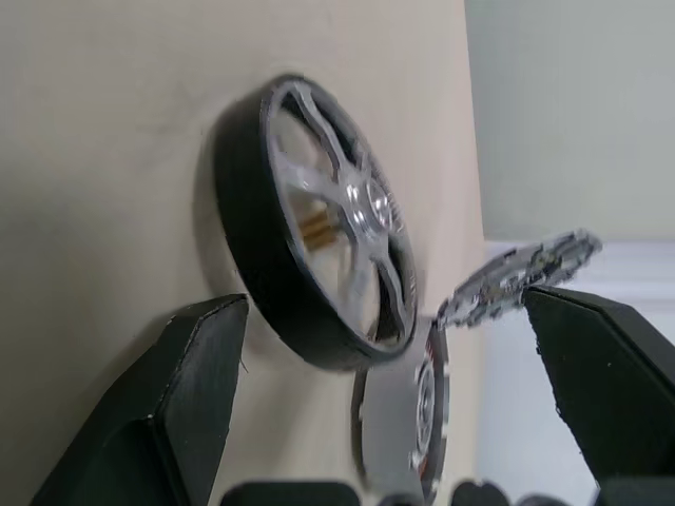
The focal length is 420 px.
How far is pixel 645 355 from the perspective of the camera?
6.5cm

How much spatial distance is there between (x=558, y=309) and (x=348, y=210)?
0.059 meters

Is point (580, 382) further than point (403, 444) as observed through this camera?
No

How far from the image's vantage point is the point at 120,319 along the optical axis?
7.8 centimetres

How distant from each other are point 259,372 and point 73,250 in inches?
2.22

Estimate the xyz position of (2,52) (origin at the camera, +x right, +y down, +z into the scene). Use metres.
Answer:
(-0.049, -0.030, 0.061)

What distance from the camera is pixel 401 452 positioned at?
0.579 feet

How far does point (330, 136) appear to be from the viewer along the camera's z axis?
0.119m

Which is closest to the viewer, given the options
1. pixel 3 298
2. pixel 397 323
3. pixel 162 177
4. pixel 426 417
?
pixel 3 298

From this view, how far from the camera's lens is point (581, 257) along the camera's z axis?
193 millimetres

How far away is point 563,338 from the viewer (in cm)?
8.8

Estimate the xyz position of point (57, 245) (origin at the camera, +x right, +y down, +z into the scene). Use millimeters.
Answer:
(-46, -2, 68)

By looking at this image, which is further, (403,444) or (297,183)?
(403,444)

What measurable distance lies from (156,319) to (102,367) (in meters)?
0.014

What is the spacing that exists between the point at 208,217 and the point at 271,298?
0.024 metres

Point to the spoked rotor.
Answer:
(315,264)

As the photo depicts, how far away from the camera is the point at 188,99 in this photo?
0.091 meters

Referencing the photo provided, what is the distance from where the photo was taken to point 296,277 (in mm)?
89
